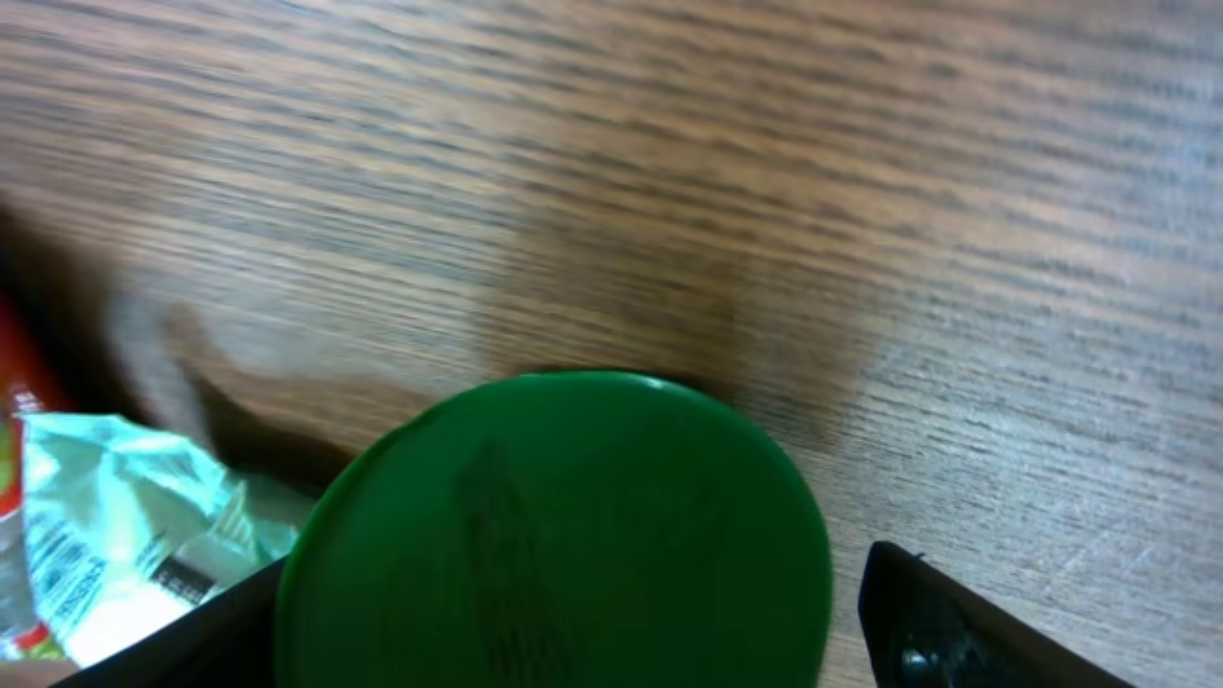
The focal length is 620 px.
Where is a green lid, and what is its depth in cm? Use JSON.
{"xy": [566, 537], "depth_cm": 7.6}
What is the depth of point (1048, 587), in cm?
11.3
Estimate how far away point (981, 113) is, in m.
0.07
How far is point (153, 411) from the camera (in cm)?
13.4
